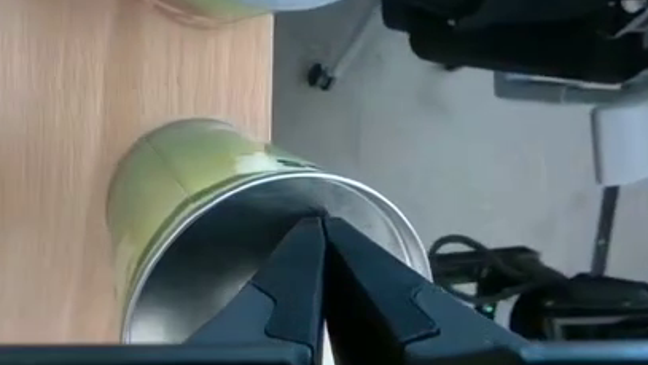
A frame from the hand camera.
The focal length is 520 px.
the spot at (x=121, y=69) depth (from camera)	16 cm
range to the spot at (x=610, y=66)	83 cm
the spot at (x=438, y=161) depth value	133 cm
